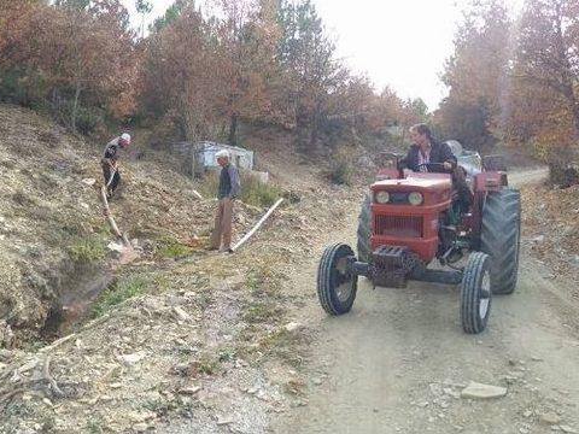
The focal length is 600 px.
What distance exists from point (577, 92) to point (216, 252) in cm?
938

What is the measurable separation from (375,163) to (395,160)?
66.5 feet

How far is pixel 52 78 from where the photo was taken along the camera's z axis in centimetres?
1629

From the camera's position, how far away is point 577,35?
41.6 ft

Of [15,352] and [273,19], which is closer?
[15,352]

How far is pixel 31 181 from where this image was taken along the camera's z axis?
10042mm

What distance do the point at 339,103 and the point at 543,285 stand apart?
19.2 m

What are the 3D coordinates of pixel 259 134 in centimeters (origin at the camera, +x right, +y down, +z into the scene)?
(-129, -363, 2631)

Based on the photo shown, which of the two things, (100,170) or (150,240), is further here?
(100,170)

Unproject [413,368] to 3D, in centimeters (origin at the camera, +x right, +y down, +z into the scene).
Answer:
(104, 127, 497)

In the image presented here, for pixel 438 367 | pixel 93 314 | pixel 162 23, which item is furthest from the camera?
pixel 162 23

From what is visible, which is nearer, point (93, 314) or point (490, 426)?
point (490, 426)

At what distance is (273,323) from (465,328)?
1.87m

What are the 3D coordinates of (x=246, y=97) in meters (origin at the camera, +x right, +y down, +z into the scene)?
(-1.44, -4.04, 20.15)

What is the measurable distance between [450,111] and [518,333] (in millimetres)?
28509

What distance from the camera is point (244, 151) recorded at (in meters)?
18.7

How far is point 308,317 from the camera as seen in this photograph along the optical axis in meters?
6.15

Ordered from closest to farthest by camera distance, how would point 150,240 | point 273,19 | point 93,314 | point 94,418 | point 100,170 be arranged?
point 94,418, point 93,314, point 150,240, point 100,170, point 273,19

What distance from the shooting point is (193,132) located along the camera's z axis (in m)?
16.3

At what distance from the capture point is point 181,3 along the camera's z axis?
26.0 metres

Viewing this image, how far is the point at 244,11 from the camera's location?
2199cm

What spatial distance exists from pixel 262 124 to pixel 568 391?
2326 cm

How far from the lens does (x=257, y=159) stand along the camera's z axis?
2181cm
